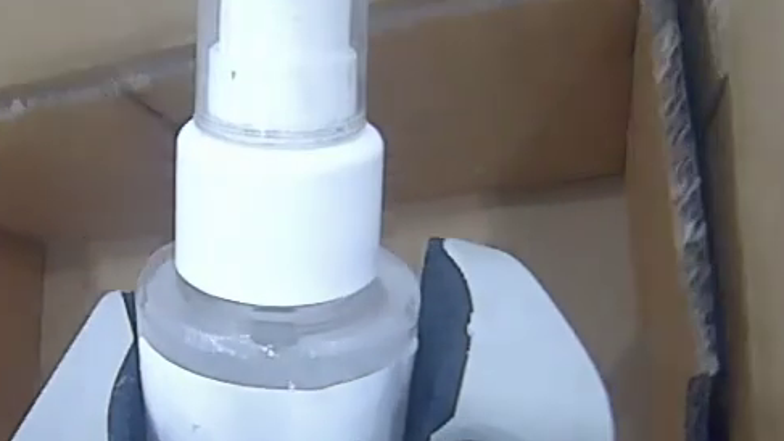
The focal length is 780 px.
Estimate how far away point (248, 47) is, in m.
0.09
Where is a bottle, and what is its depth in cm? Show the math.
Location: (277, 321)
Opposite edges: (139, 329), (414, 329)
Apparent size = 414 - 139 = 275 px
Real size ≈ 3.8 cm
Depth = focal length · real size / apparent size = 780 · 3.8 / 275 = 10.8 cm
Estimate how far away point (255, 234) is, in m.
0.10
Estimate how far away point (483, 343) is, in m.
0.11
